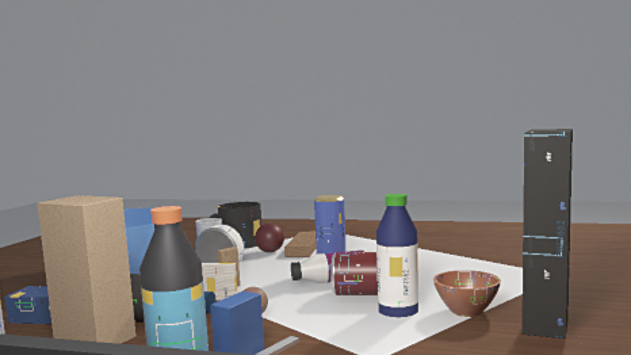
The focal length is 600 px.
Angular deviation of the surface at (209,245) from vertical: 0°
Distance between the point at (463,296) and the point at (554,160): 8.4 inches
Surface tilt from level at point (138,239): 88°
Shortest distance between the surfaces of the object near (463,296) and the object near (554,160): 1.4 inches
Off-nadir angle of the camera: 83°
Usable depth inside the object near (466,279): 1.8 inches
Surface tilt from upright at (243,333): 0°
